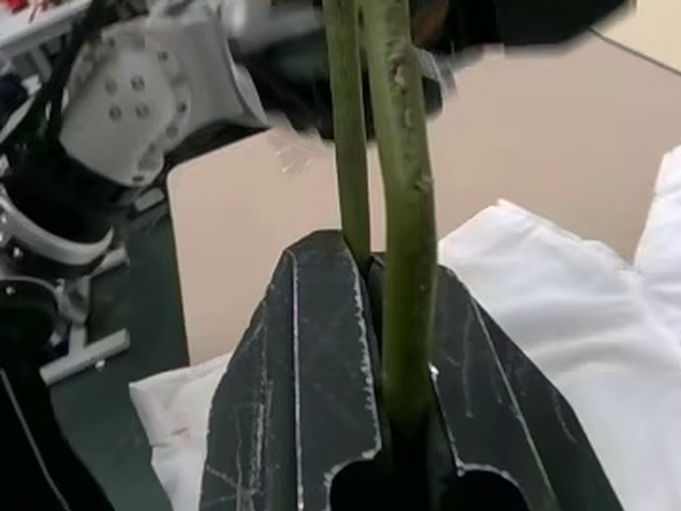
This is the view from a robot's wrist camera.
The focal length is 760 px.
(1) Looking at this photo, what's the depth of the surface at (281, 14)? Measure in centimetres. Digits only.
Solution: 23.7
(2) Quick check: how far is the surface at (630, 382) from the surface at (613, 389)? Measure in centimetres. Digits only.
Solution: 0.8
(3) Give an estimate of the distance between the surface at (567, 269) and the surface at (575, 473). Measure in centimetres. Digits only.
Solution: 35.6
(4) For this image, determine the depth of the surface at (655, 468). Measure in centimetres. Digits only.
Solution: 30.9
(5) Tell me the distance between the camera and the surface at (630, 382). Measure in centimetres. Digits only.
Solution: 33.8
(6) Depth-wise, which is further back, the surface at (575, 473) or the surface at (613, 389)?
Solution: surface at (613, 389)
